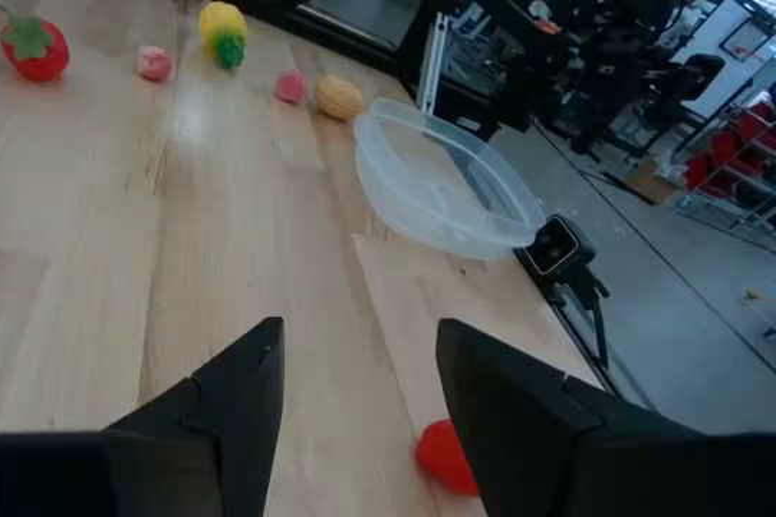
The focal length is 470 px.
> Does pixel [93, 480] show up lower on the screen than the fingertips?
yes
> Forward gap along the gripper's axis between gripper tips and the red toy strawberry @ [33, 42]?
approximately 233 millimetres
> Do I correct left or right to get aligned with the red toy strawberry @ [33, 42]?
left
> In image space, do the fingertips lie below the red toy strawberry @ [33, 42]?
yes
